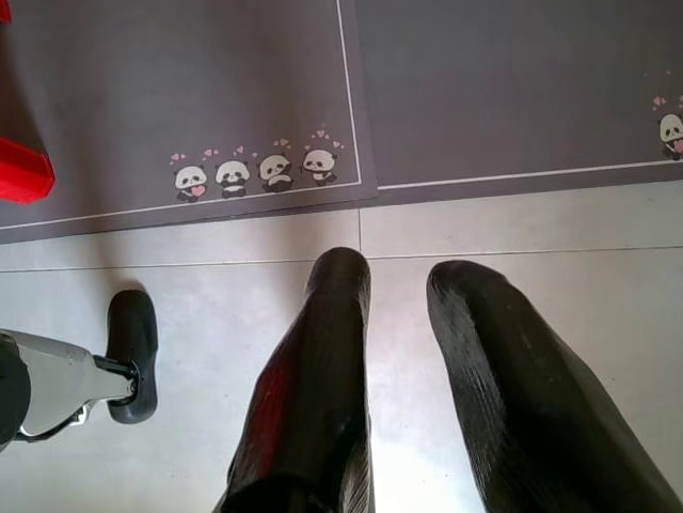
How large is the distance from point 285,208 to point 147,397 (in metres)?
0.332

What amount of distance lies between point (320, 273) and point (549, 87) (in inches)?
26.26

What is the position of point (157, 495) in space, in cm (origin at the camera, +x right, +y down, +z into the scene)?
(-27.9, 36.5, 63.7)

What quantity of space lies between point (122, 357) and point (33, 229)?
0.261 m

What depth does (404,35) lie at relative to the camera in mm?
637

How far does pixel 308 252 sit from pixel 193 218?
0.594 ft

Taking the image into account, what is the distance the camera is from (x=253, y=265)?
0.635 metres

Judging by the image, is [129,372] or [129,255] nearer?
[129,372]

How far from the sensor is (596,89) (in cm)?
62.8

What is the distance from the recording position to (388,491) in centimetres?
61.8

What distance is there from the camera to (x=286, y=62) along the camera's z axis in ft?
2.104

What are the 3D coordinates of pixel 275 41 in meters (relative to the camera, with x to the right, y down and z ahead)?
(-0.102, -0.315, 0.643)

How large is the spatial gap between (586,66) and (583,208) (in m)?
0.210

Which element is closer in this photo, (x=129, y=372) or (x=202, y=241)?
(x=129, y=372)

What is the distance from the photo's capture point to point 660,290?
614mm

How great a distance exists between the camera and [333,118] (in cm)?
63.5

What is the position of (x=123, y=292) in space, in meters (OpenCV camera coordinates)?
(-0.330, 0.062, 0.640)

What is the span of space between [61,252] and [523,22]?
0.777 meters

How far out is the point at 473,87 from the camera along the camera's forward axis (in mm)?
631

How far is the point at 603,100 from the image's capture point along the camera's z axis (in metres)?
0.627
